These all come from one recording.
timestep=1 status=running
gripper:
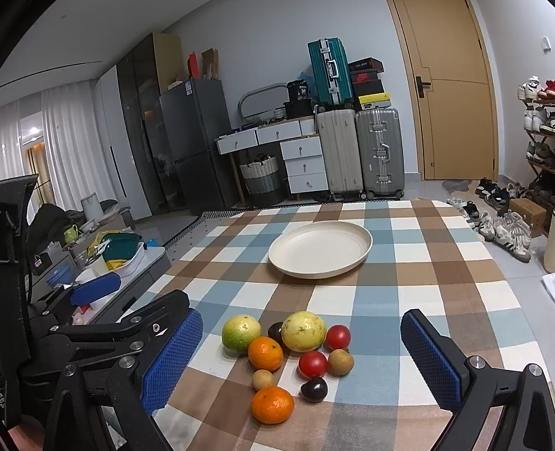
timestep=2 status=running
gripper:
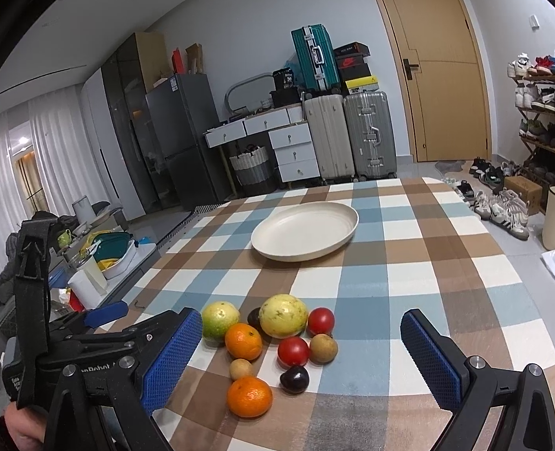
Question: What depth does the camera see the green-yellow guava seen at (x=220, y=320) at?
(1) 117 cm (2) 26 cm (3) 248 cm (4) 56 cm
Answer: 2

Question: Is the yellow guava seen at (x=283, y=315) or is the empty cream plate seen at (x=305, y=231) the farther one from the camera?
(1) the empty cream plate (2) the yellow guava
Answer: 1

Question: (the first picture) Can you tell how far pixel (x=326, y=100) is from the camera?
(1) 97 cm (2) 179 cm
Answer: 2

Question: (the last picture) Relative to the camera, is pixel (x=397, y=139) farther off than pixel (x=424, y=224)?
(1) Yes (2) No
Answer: 1

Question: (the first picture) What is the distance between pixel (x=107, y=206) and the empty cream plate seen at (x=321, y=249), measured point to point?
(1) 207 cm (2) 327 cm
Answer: 1

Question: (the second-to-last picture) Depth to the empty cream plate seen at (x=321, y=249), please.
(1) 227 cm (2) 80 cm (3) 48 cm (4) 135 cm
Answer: 3

